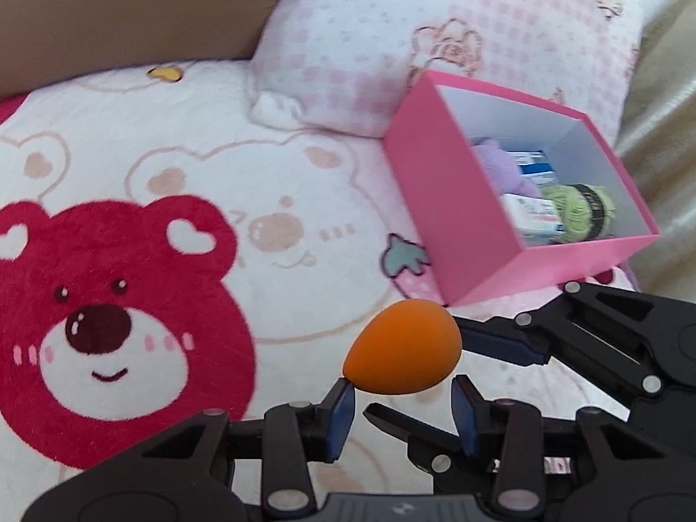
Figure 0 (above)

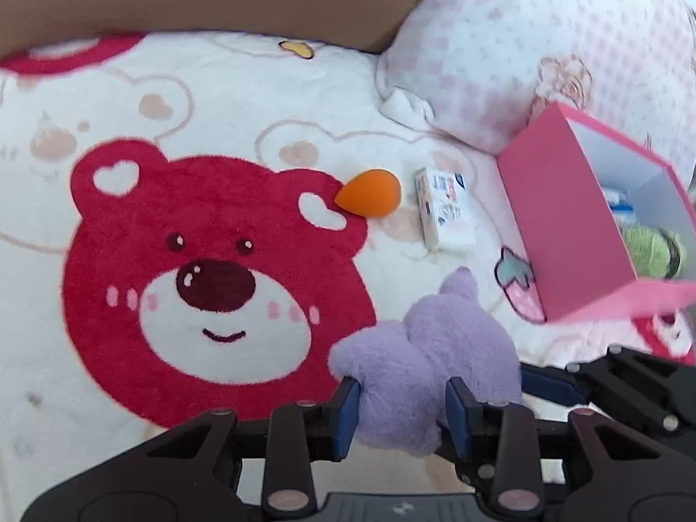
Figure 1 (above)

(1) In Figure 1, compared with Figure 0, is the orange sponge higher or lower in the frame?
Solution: Higher
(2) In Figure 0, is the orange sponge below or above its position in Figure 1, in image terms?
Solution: Below
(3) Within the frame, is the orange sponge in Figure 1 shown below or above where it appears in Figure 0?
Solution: Above
